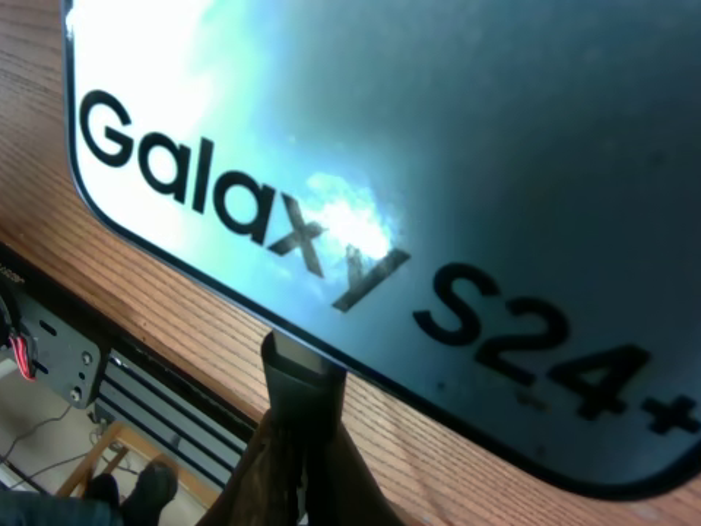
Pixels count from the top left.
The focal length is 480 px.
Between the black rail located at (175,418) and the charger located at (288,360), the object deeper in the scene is the black rail.
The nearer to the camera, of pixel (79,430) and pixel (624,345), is pixel (624,345).
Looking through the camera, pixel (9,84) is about 28.5 cm away.
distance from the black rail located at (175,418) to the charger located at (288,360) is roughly 27.9 cm
